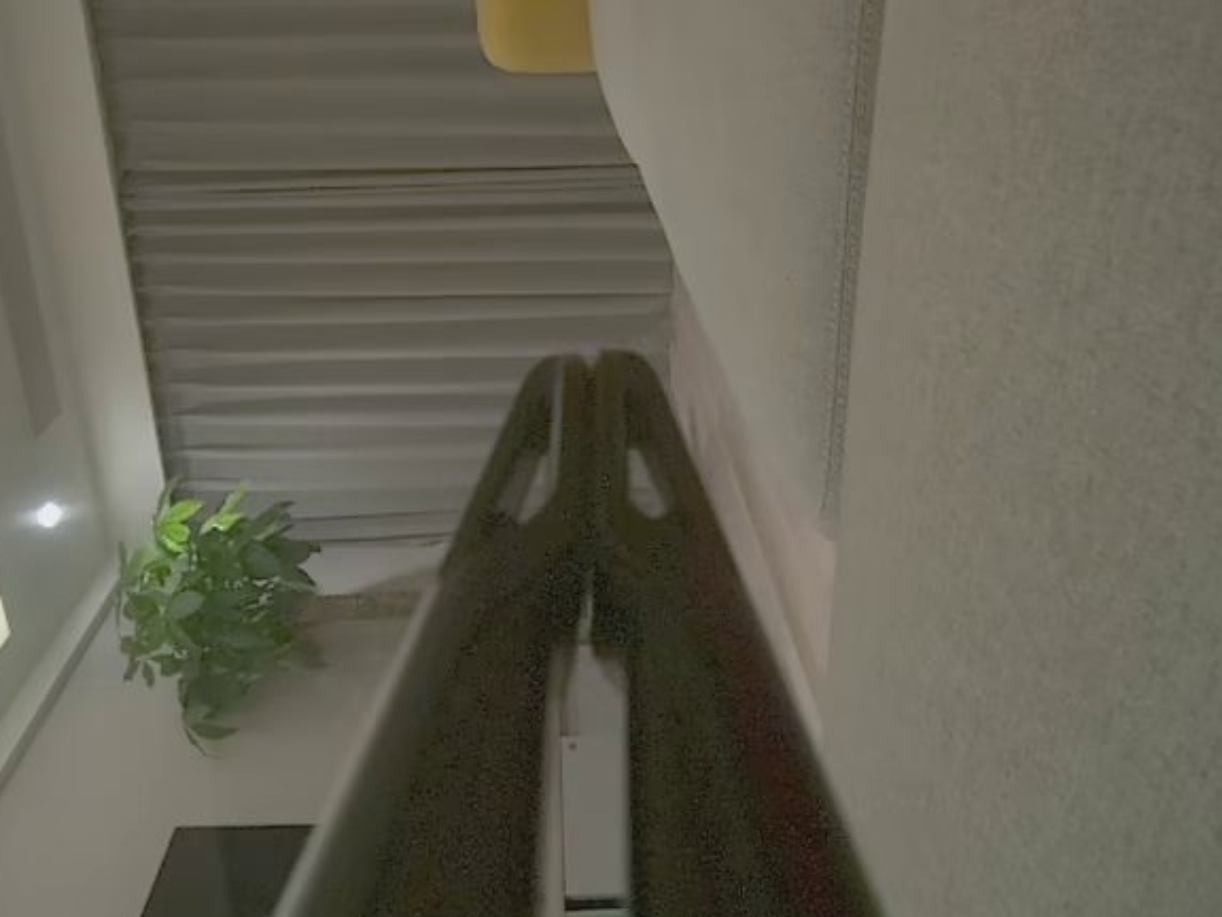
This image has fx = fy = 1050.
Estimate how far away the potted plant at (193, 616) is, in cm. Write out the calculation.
True size ≈ 68.0 cm
Edges: (126, 670), (294, 537)
Apparent size = √((294 - 126)² + (670 - 537)²) = 214 px
Distance = focal length · true size / apparent size = 1050 · 68.0 / 214 = 333.6 cm
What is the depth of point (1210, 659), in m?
0.18
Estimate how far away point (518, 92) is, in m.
3.74
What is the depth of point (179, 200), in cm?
380.3
